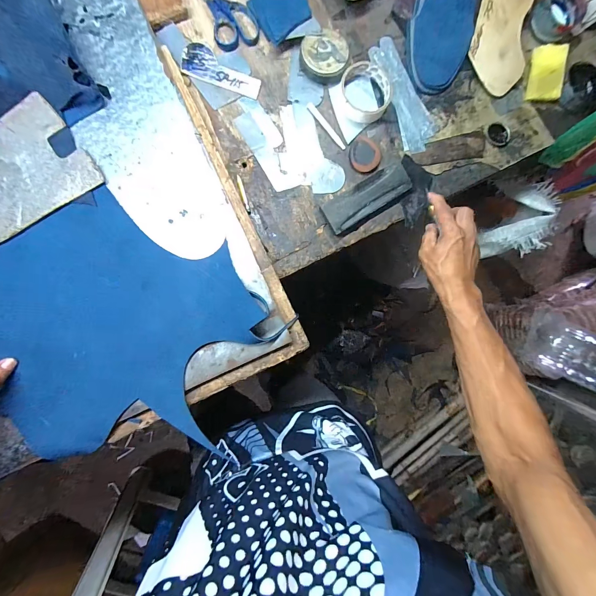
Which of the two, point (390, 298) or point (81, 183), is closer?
point (81, 183)

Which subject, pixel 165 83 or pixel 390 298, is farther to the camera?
pixel 390 298

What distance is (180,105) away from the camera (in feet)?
1.484

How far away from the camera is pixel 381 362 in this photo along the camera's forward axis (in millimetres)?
1394

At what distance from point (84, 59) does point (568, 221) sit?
6.473 ft

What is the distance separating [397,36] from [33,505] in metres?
1.935

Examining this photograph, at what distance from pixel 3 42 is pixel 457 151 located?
2.298 feet

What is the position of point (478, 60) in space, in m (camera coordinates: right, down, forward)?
(0.310, -0.408, 0.524)

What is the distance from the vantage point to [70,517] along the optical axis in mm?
1313

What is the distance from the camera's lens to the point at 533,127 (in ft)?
1.810

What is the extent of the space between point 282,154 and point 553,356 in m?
1.327

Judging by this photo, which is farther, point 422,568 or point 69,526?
point 69,526

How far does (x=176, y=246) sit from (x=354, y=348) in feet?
3.451

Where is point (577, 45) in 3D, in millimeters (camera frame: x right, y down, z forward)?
(541, -488, 588)

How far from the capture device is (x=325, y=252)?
0.489 meters

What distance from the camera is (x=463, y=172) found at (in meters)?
0.529

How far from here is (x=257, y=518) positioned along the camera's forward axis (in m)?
0.307

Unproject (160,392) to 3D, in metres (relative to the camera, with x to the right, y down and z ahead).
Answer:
(-0.190, 0.131, 0.422)

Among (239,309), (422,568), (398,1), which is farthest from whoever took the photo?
(398,1)

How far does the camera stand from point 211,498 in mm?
371

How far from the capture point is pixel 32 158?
422mm

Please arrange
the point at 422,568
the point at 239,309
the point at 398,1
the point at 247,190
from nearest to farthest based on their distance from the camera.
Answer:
the point at 422,568, the point at 239,309, the point at 247,190, the point at 398,1

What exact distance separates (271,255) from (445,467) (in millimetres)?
1350
